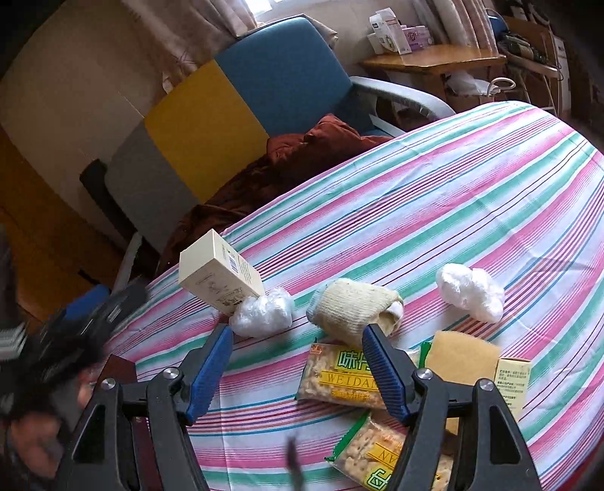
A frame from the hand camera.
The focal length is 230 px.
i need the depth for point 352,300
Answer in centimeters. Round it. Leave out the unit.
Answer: 18
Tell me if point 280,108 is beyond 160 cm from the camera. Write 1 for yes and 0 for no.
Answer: 0
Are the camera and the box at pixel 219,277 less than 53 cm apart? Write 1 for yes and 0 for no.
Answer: 1
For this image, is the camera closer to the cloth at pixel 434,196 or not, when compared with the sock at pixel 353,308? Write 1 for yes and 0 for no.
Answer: 0
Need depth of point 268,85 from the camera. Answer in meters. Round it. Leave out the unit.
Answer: 0.63
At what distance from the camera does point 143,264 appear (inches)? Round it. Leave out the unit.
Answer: 40
